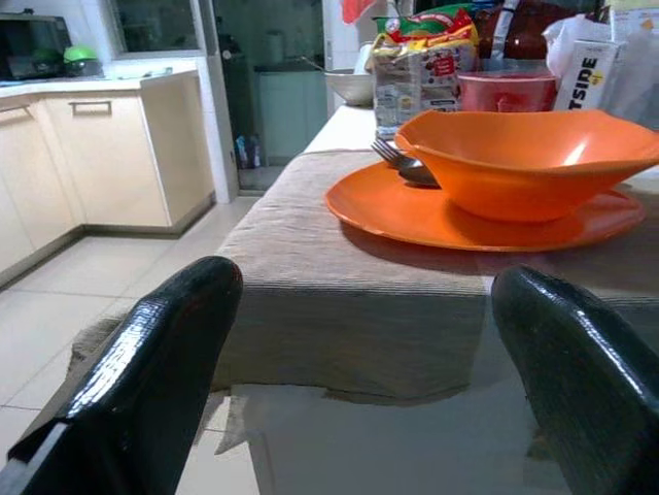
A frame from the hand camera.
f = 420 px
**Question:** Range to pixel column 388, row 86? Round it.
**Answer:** 59 centimetres

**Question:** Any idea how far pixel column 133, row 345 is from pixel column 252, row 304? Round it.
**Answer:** 19 centimetres

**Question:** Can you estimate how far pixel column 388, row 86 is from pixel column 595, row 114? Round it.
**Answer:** 30 centimetres

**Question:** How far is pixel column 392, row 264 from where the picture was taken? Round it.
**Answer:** 26 centimetres

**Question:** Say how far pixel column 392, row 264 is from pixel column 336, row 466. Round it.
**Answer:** 20 centimetres

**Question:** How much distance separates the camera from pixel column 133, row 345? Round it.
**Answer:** 6 centimetres

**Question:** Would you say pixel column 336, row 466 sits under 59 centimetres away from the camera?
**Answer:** Yes

